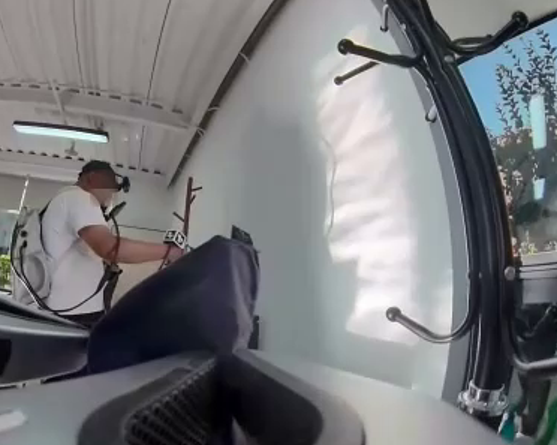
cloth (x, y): (174, 306)
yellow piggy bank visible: False
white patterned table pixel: Not visible
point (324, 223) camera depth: 726 mm
